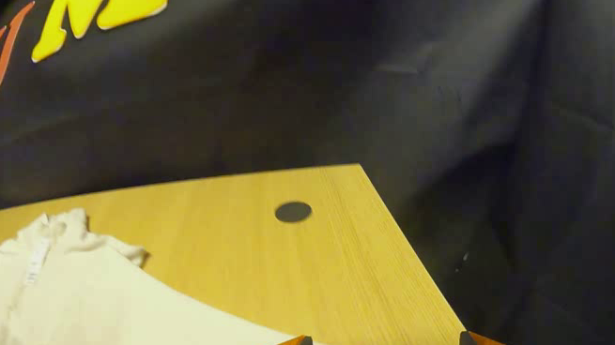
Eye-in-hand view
depth check: point [170, 177] vs the wooden bench located at [312, 255], which is farther
Point [170, 177].
depth check: point [450, 150] vs point [378, 200], which is farther
Point [450, 150].
depth check: point [354, 149] vs point [186, 17], which is farther
Point [354, 149].
What's the distance from my viewpoint to point [203, 137]? Answer in mm.
563 millimetres.
Between point [378, 200] and the wooden bench located at [312, 255], what's the distance? Answer in mm.
168 millimetres.
Report the depth value at point [343, 70]. Answer in mm.
520 millimetres.
